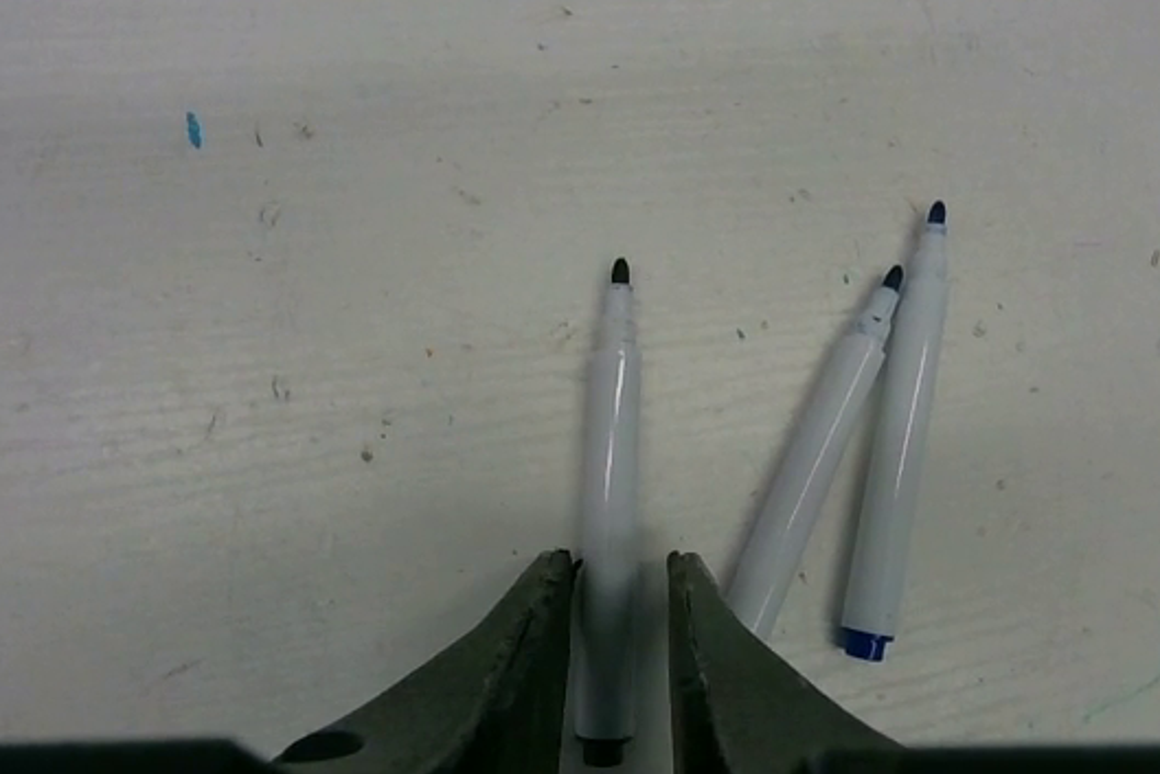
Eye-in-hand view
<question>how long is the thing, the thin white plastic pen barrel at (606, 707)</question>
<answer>I make the thin white plastic pen barrel at (606, 707) about 89 millimetres.</answer>
